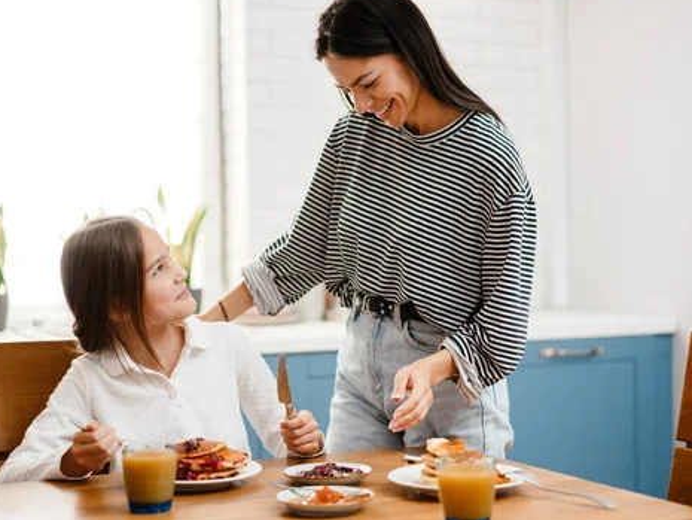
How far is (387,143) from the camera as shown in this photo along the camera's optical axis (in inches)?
84.2

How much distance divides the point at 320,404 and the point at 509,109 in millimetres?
1495

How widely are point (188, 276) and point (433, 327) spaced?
1.63m

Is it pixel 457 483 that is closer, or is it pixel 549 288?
pixel 457 483

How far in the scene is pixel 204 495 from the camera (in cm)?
173

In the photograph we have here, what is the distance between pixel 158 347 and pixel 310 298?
1647mm

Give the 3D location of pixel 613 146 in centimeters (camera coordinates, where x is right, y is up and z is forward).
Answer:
(92, 39, 401)

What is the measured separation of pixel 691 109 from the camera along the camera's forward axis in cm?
364

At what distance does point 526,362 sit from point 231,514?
2079mm

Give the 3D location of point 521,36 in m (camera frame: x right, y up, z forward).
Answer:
(0.63, 0.81, 4.21)

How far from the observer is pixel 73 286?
7.04ft

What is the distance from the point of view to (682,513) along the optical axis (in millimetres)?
1590

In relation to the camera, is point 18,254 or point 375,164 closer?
point 375,164

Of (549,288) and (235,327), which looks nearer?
(235,327)

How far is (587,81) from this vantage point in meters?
4.14

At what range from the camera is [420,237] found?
6.73 ft

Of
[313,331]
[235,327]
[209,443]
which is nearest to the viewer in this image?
[209,443]

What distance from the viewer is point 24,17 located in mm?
3645

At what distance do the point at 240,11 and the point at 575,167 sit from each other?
1.35 metres

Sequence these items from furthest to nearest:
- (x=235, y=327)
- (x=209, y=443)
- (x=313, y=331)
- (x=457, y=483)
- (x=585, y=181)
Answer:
(x=585, y=181) → (x=313, y=331) → (x=235, y=327) → (x=209, y=443) → (x=457, y=483)

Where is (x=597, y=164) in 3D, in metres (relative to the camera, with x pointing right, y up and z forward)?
(0.88, 0.33, 4.10)

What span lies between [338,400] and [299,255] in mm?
306

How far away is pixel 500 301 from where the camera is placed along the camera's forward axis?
196 cm
